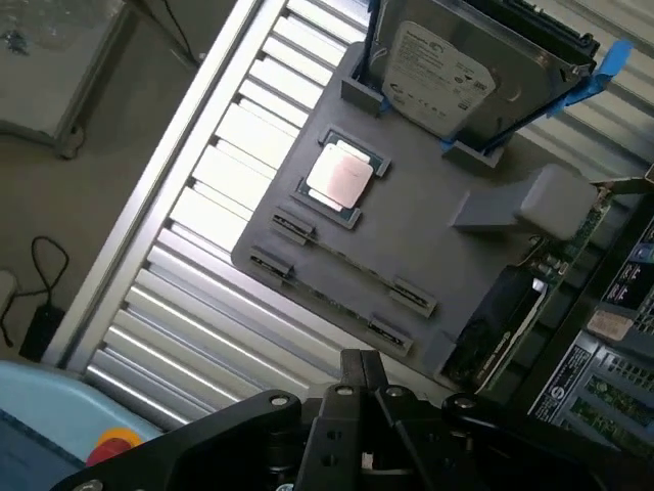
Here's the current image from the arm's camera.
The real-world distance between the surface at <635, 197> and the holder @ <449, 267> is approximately 16.3 cm.
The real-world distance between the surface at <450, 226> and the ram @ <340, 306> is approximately 10.9 cm.
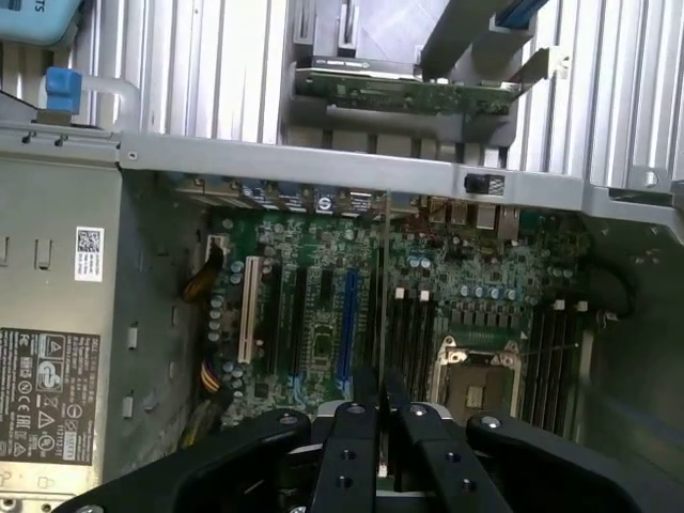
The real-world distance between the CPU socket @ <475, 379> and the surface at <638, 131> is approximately 27.3 cm.
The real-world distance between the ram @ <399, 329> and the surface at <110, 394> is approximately 22.1 cm.
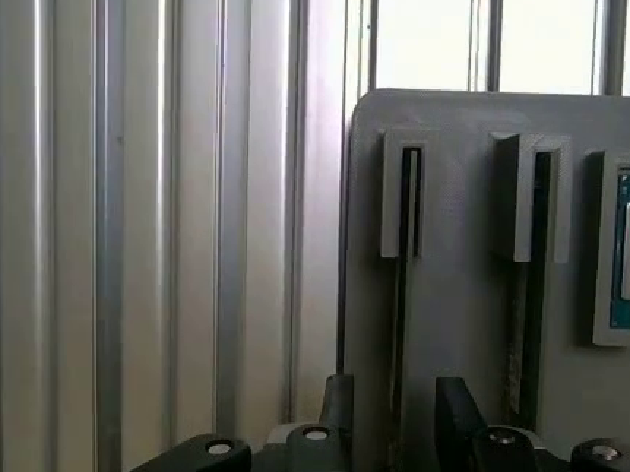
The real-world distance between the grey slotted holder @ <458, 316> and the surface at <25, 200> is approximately 14.4 cm.
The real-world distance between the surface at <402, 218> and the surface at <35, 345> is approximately 12.8 cm.
